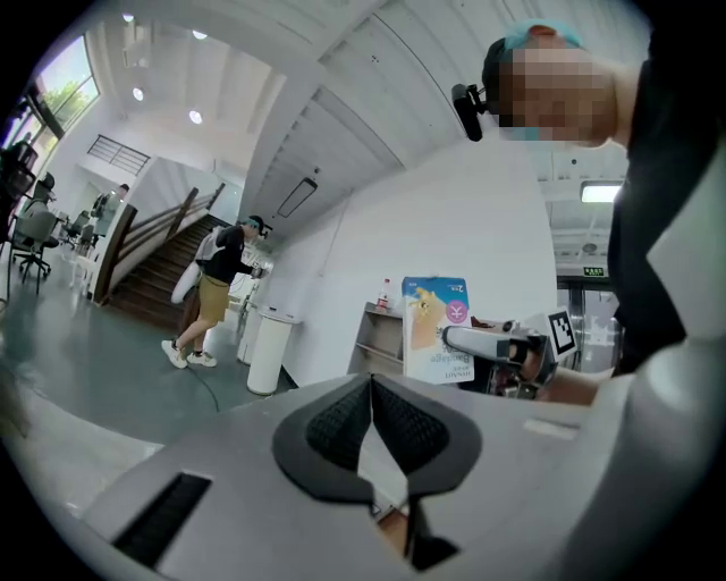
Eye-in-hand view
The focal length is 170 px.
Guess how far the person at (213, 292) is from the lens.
Around 1.269 meters.
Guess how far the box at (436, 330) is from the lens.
Around 0.200 meters.
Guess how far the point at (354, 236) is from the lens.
Around 1.783 meters.
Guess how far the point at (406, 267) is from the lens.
Around 1.151 meters.
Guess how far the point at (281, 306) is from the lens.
Around 2.671 meters.
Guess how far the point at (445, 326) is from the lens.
Around 0.200 meters.
